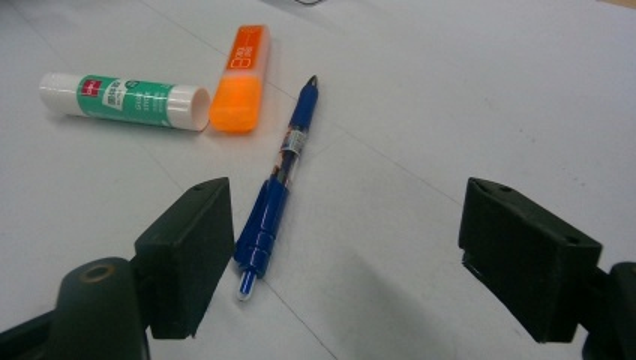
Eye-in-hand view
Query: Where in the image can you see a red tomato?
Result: I don't see the red tomato anywhere in the frame.
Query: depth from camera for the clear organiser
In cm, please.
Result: I can't find the clear organiser in this picture.
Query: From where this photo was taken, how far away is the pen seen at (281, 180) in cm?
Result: around 16.1 centimetres
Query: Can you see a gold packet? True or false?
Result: false
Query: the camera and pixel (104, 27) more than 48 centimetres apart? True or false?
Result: false
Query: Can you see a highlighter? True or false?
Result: true
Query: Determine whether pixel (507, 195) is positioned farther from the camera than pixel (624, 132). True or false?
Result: false
